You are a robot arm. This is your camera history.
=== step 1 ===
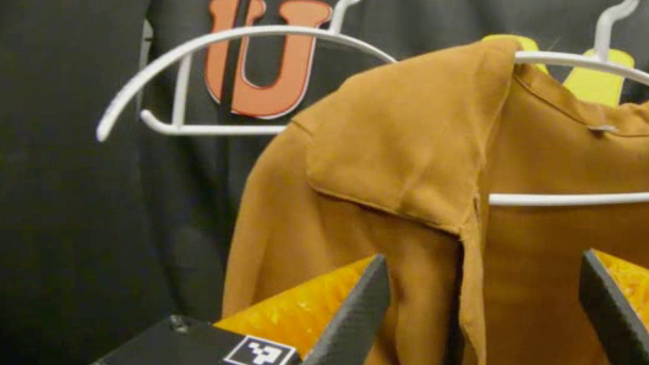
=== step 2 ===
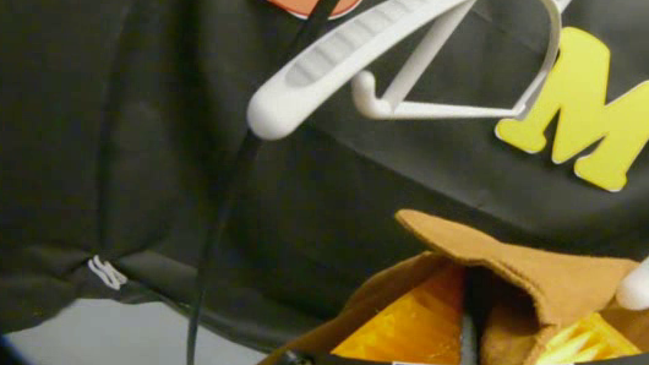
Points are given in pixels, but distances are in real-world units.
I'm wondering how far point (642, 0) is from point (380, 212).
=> 66.1 cm.
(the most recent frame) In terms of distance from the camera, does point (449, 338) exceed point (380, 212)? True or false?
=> False.
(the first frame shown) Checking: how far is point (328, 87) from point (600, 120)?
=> 57.1 cm.
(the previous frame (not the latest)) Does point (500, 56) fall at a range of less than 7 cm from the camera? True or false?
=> False.
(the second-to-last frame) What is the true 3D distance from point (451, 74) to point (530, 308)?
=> 17.6 cm.
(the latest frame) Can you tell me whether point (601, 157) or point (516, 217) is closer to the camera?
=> Point (601, 157).
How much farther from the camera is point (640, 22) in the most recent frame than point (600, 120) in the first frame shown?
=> 25.9 cm.
